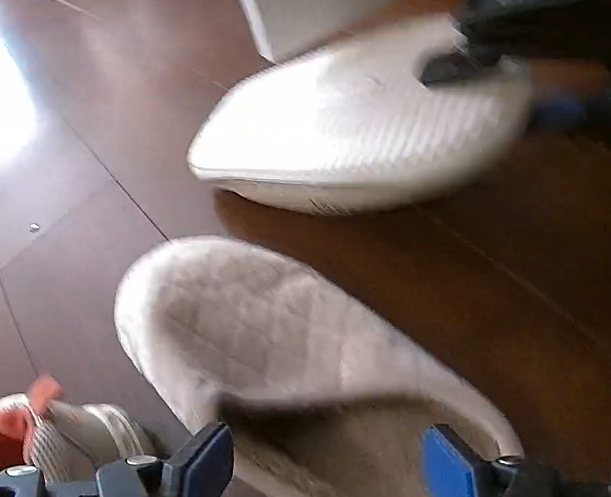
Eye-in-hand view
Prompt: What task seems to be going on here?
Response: Picking up or arranging slippers

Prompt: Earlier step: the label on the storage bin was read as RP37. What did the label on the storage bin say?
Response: The storage bin's label said RP37.

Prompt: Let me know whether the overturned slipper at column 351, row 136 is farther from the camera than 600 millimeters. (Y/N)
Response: N

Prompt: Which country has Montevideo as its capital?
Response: Uruguay

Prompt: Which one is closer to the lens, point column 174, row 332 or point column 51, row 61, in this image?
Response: point column 174, row 332

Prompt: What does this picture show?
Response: A close view of pale slippers on a dark brown floor, one upright and one turned sole-up near a dark gripper, with part of a striped light-coloured item at the lower left.

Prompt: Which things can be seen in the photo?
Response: There are two pale slippers, a whitish item with a reddish-orange part, a white object at the top, dark and blue gripper parts, and a brown floor.

